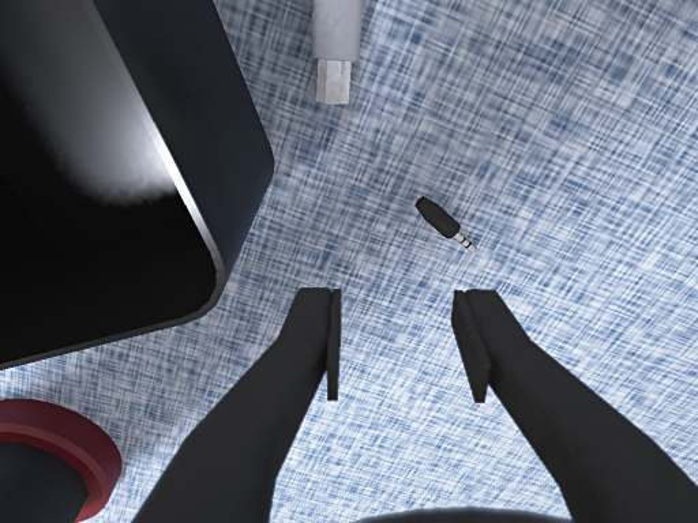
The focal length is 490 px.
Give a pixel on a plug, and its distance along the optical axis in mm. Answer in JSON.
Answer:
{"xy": [336, 46], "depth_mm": 165}

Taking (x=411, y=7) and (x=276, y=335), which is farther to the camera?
(x=276, y=335)

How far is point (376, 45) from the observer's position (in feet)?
0.581

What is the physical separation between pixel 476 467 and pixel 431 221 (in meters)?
0.171

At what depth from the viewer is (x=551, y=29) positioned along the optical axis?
0.569 feet

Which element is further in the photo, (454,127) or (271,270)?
(271,270)

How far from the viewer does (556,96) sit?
0.606 ft

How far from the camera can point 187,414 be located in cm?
27.4

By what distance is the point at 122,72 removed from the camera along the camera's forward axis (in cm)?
10.2

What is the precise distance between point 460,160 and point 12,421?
26.0 centimetres

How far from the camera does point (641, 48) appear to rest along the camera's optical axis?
0.176 m

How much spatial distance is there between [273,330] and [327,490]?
0.422 feet

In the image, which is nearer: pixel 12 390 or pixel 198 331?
pixel 198 331

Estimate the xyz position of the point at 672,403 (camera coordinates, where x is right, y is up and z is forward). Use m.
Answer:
(0.174, -0.077, 0.263)

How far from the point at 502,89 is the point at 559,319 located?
0.116 m

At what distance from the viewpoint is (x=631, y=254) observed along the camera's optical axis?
0.218 metres

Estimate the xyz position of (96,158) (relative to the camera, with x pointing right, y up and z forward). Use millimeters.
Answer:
(-102, 41, 197)

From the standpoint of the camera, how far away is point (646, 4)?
0.169 meters
